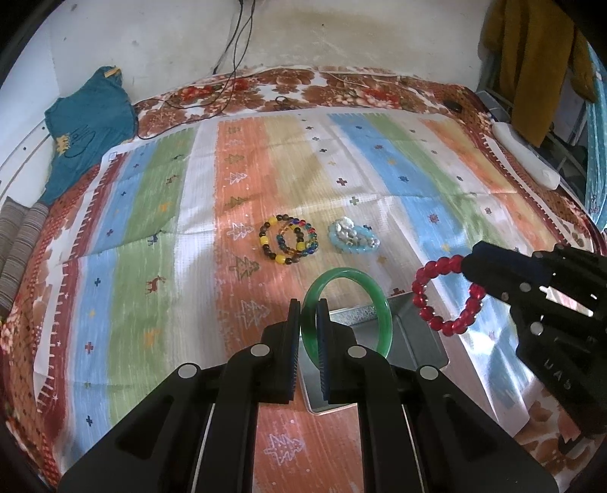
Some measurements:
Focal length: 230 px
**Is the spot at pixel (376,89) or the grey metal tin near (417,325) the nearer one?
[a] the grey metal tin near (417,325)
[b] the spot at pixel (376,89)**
a

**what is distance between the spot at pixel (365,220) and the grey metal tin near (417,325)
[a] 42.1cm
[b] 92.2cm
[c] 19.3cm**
c

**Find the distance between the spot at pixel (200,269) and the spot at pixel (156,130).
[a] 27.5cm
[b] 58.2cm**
b

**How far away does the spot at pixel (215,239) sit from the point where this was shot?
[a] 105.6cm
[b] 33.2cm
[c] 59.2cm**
b

